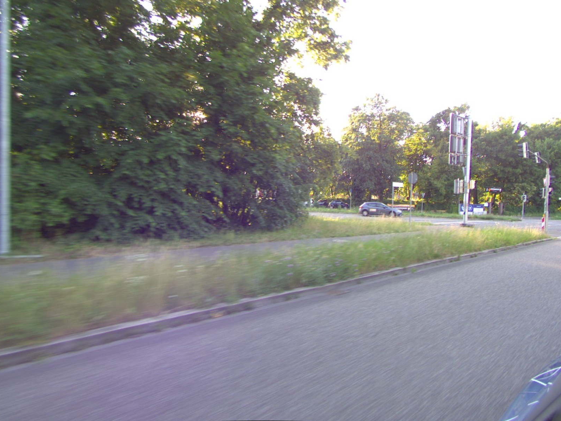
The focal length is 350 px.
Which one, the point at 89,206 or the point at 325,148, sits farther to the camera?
the point at 325,148

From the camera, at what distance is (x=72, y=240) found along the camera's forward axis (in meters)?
8.59

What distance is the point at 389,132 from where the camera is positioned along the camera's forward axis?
176 feet

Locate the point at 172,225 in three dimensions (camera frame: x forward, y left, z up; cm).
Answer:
(1063, 334, -45)

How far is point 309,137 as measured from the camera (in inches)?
886

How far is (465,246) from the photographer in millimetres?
10928

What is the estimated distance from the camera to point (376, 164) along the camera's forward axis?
5123cm

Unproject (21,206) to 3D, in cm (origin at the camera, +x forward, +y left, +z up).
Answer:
(769, 593, 8)

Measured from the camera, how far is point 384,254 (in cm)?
810

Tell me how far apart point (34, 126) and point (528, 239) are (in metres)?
18.0

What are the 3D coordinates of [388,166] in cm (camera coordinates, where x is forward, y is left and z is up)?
(5118, -1555, 611)

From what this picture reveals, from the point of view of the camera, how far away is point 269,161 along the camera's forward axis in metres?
12.7

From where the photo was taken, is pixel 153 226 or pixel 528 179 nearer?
pixel 153 226

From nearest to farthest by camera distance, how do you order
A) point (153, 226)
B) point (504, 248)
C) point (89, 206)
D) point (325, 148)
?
point (89, 206)
point (153, 226)
point (504, 248)
point (325, 148)

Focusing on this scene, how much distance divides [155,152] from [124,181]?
116 centimetres

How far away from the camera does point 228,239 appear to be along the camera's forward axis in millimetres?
10843

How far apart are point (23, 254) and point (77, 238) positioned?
66.3 inches

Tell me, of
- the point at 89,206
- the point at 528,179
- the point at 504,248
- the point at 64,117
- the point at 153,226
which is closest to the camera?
the point at 64,117

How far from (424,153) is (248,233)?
7182 cm

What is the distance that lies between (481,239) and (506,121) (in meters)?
67.5

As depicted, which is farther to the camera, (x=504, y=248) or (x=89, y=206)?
(x=504, y=248)

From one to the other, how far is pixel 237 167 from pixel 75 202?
23.3 feet

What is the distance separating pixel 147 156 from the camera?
9.53m
